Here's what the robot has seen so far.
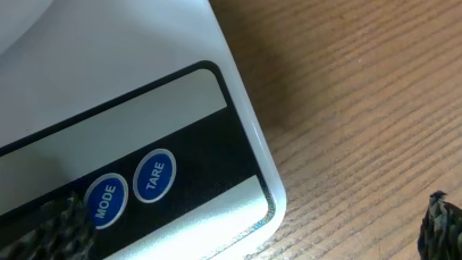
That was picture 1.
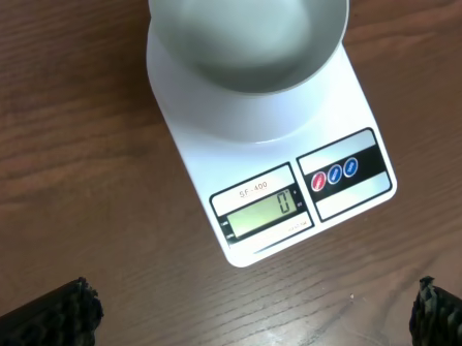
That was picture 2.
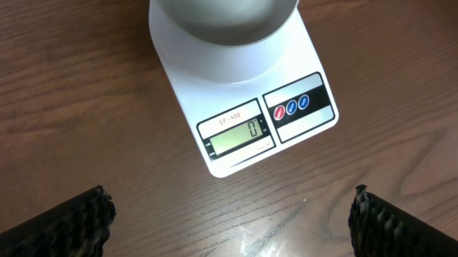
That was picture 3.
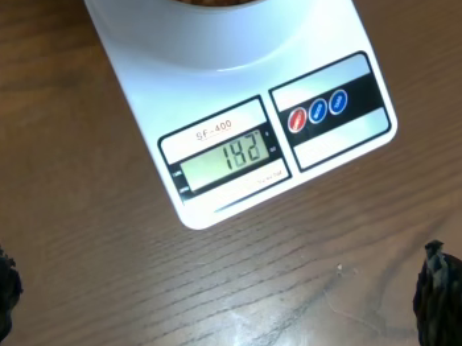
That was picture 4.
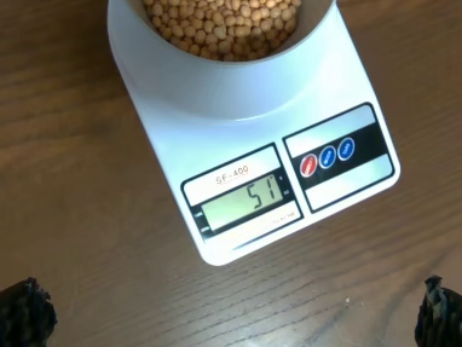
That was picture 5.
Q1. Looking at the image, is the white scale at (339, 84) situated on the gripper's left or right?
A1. Right.

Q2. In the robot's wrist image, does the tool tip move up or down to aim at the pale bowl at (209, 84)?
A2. Up.

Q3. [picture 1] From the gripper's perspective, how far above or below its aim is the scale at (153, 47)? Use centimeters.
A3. 3.9 centimetres up.

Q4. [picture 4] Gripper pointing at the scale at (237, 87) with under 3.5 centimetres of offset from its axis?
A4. Yep.

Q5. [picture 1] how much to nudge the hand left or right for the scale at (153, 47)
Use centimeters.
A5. 2.7 centimetres left.

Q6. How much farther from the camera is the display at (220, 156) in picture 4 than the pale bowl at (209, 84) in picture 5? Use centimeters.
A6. 4.0 centimetres.

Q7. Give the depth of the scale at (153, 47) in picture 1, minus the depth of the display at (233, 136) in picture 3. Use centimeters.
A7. -15.8 centimetres.

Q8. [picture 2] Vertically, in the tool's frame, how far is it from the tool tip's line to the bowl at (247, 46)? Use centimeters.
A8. 5.6 centimetres up.

